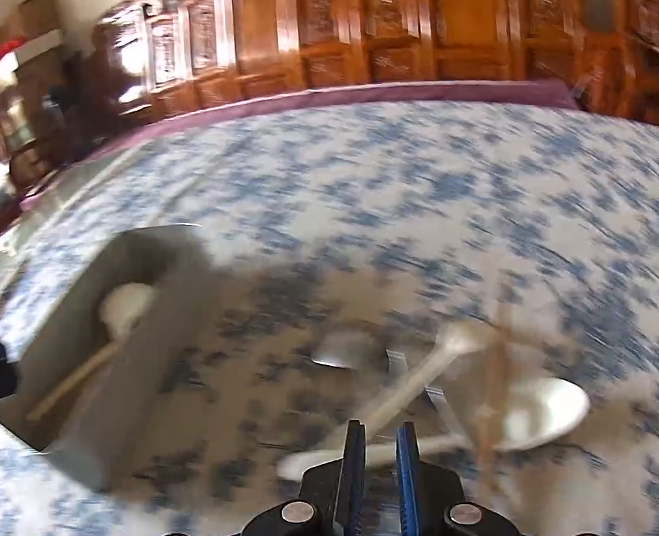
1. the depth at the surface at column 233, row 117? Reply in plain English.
From the lens, the surface at column 233, row 117 is about 121.1 cm away.
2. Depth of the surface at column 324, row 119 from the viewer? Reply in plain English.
The distance between the camera and the surface at column 324, row 119 comes out to 61.4 cm.
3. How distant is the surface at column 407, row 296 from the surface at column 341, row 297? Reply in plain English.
As the crow flies, the surface at column 341, row 297 to the surface at column 407, row 296 is 4.7 cm.
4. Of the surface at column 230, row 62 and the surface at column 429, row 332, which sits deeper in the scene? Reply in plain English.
Ranking the surface at column 230, row 62 and the surface at column 429, row 332 by depth, the farther comes out as the surface at column 230, row 62.
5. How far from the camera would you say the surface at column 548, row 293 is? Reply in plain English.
Looking through the camera, the surface at column 548, row 293 is about 24.7 cm away.
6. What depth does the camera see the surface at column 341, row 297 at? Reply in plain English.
The surface at column 341, row 297 is at a depth of 28.6 cm.
